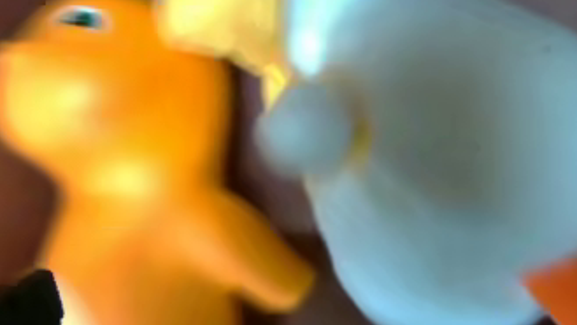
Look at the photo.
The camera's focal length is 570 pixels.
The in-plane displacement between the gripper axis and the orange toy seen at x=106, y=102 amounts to 2.2 inches left and 0.3 inches up.
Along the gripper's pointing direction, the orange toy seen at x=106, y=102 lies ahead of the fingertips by 2.3 inches.
